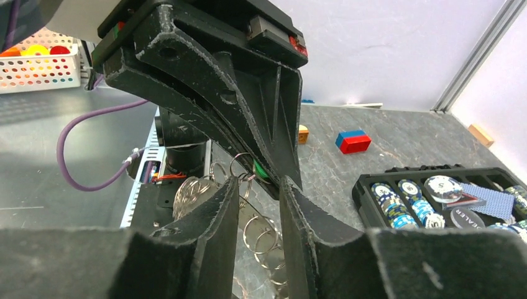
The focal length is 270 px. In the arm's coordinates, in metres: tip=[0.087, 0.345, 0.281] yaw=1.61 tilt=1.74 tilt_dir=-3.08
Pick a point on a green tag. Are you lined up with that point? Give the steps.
Green tag: at (260, 169)
Where the gripper would land, going straight down: below the picture
Error right in the picture ≈ 0.000 m
Error up in the picture ≈ 0.009 m
Picture right, in the arm's axes = (cos(yaw), sin(yaw)) = (cos(1.61), sin(1.61)) = (-0.039, 0.999)
Picture up, in the arm's axes = (-sin(yaw), cos(yaw)) = (-0.999, -0.039)
Move = error right * picture right + error up * picture up = 0.000 * (-0.039, 0.999) + 0.009 * (-0.999, -0.039) = (-0.009, 0.000) m
Goal = tip + move = (0.087, 0.345) + (-0.009, 0.000) = (0.078, 0.345) m
Distance to move = sqrt((-0.009)^2 + 0.000^2) = 0.009 m
Lined up (within 0.02 m)? 0.009 < 0.02, so yes
